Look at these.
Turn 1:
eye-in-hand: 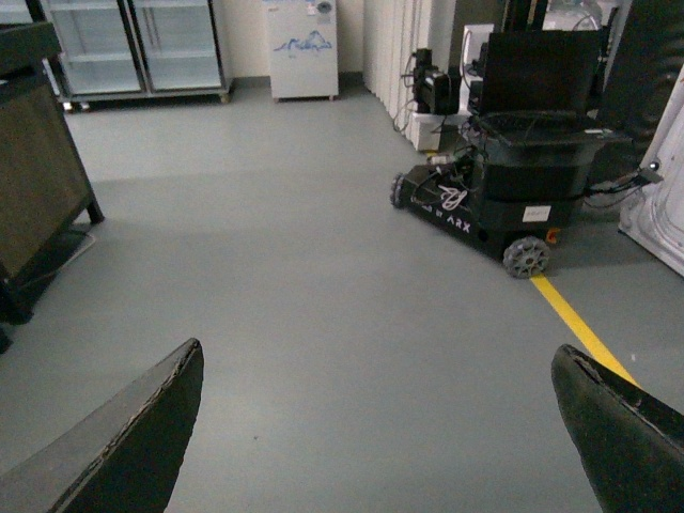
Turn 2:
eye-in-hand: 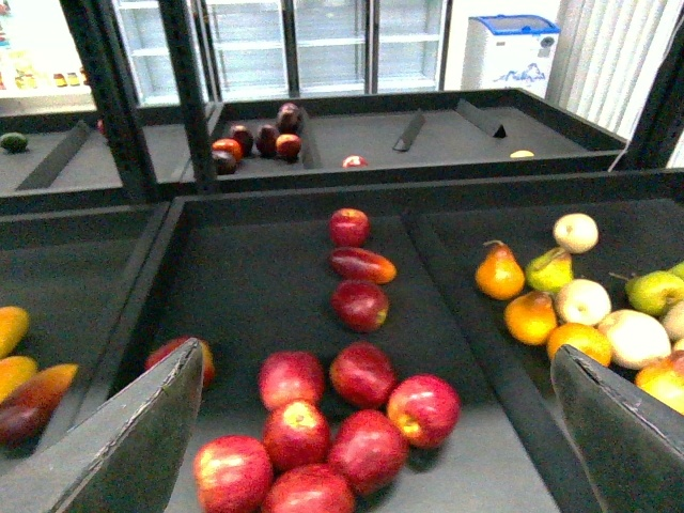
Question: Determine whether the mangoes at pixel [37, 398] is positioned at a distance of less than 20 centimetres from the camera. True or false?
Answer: False.

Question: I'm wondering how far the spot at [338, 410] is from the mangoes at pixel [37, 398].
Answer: 37.8 centimetres.

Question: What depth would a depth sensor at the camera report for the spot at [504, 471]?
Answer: 48.9 centimetres.

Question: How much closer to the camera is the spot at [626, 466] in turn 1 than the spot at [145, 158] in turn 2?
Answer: 84.1 centimetres.

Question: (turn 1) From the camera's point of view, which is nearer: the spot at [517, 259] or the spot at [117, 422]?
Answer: The spot at [117, 422].

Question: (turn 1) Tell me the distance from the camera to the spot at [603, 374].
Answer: 8.5 centimetres.

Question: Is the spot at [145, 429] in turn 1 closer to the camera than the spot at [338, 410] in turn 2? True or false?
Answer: True.

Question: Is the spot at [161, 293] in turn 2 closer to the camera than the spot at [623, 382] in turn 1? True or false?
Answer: False.

